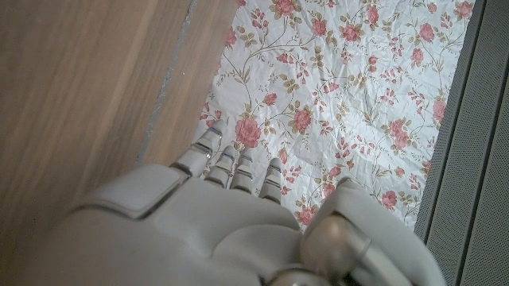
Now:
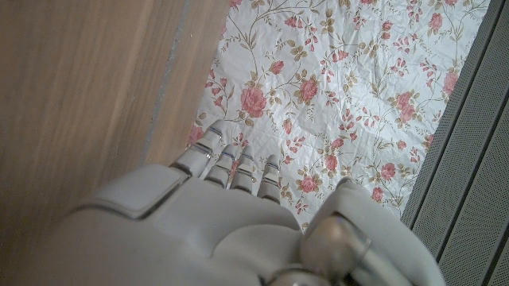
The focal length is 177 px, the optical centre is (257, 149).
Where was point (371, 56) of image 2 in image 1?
[361, 87]
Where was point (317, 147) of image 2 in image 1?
[314, 176]
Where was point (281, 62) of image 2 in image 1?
[274, 94]
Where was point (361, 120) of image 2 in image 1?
[356, 148]
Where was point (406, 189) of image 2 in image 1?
[410, 218]
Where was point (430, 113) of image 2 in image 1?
[424, 139]
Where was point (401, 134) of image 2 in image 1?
[398, 161]
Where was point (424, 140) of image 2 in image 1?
[422, 166]
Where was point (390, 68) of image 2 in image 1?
[380, 98]
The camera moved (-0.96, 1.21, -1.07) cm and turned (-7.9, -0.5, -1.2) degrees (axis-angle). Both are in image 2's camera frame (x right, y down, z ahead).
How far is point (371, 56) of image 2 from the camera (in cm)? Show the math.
Match in image 1: (361, 87)
Lens distortion: small, but non-square pixels can throw off triangulation
Depth by eye ≈ 57.5 cm
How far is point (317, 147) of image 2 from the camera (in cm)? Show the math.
Match in image 1: (314, 176)
Lens distortion: small
With the camera's turn undone = (314, 176) rotated by (7.9, 0.5, 1.2) degrees = (315, 153)
Parallax in y = 153 − 147 = 6 px, too small to triangulate
Depth by eye ≈ 58.9 cm
